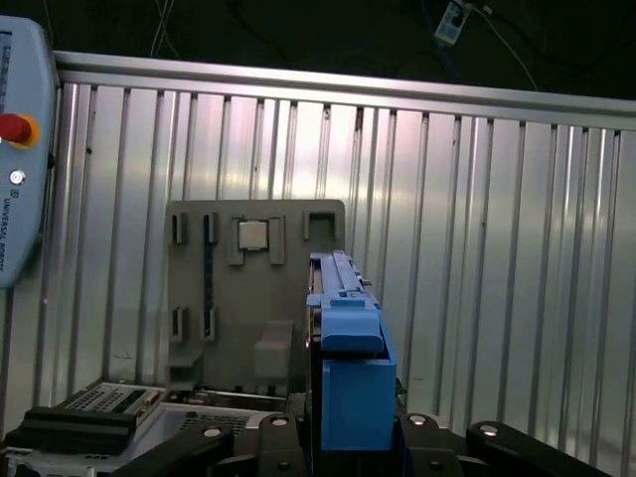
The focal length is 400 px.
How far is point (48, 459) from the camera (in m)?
0.299
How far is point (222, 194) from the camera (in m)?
0.472
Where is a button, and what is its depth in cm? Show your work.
Location: (16, 129)
Edge pixels: (16, 114), (16, 143)
Size in pixels = 143 − 114 = 29 px
Actual size ≈ 3.0 cm
Depth = focal length × actual size ÷ size in pixels = 400 × 3.0 ÷ 29 = 41.4 cm
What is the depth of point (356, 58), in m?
1.299
